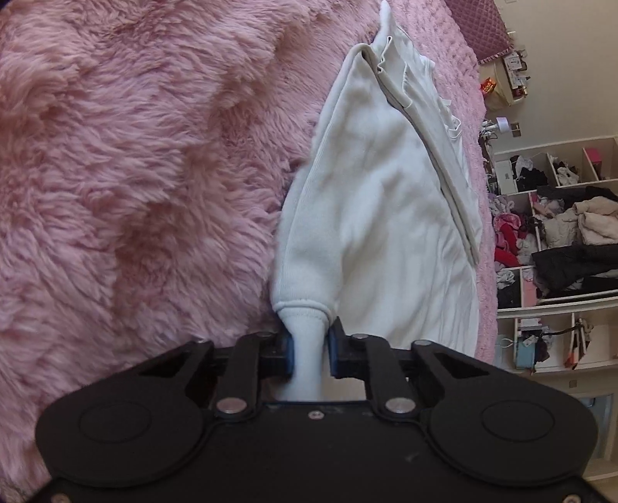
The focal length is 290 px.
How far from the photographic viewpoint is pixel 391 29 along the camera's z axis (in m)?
0.32

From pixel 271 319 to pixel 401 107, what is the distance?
0.28 metres

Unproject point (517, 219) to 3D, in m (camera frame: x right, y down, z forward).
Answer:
(1.711, -0.266, 2.034)

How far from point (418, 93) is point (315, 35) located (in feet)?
0.71

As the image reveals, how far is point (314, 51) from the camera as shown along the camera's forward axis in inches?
7.16

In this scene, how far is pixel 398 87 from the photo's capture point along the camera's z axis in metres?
0.29

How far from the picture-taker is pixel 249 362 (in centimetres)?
8.0

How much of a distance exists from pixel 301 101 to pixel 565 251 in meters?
2.31

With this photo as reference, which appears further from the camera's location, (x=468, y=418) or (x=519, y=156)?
(x=519, y=156)

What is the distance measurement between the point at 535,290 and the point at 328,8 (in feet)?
7.37

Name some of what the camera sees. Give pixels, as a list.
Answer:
- white long-sleeved shirt (386,194)
- fluffy pink blanket (135,155)

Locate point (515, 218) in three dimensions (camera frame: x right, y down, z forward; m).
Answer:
(1.698, -0.273, 2.046)

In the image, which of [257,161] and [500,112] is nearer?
[257,161]

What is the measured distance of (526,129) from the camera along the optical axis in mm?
1945

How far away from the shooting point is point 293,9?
151 millimetres

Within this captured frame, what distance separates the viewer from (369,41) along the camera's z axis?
0.882 ft

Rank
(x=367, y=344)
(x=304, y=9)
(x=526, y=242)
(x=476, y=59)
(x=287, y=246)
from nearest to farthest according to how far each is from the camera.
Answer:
(x=367, y=344) → (x=287, y=246) → (x=304, y=9) → (x=476, y=59) → (x=526, y=242)

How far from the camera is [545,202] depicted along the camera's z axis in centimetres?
191.3
